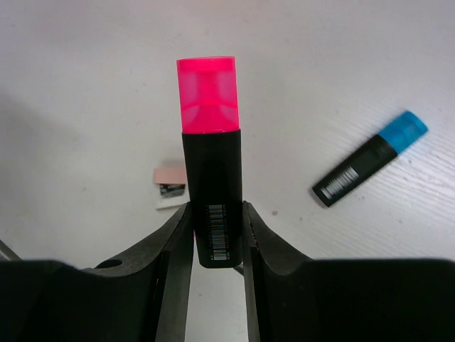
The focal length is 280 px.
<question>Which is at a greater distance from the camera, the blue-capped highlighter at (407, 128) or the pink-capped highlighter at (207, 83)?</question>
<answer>The blue-capped highlighter.</answer>
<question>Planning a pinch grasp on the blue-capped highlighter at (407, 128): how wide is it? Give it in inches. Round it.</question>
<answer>Approximately 1in.</answer>
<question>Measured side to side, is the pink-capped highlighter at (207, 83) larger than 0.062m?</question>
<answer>Nope.</answer>
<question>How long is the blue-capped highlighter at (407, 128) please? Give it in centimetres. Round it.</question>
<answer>Approximately 10cm.</answer>
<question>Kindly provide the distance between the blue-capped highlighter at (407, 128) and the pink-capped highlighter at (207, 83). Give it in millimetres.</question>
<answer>Approximately 195mm.</answer>
